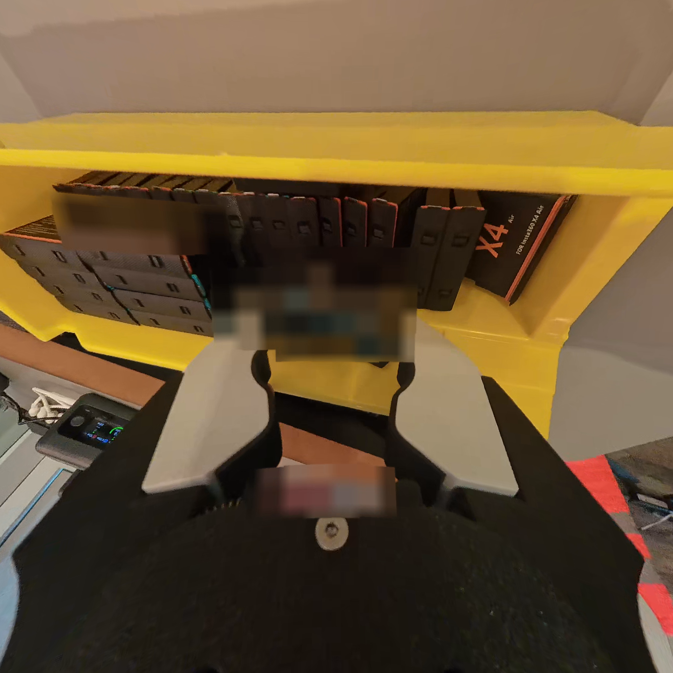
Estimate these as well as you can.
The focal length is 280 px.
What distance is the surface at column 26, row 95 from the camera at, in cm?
Seen from the camera, the surface at column 26, row 95 lies at a depth of 16.8 cm.
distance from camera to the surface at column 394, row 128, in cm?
The surface at column 394, row 128 lies at roughly 9.4 cm from the camera.
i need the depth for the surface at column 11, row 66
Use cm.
The surface at column 11, row 66 is at a depth of 15.8 cm.
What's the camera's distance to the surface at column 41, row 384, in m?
Relative to the camera, the surface at column 41, row 384 sits at a depth of 0.308 m.
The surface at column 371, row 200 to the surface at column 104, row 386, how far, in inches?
From the surface at column 371, row 200 to the surface at column 104, row 386 it is 12.2 in.
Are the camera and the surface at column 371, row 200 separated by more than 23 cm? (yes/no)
No
